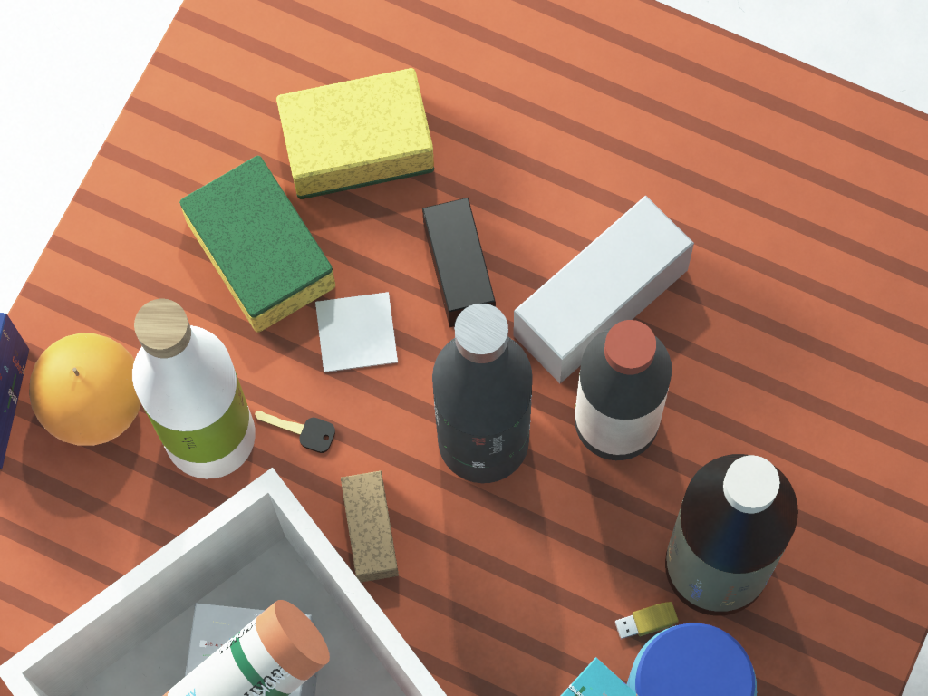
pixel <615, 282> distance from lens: 1.48 m
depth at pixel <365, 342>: 1.52 m
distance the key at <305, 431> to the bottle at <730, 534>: 0.33 m
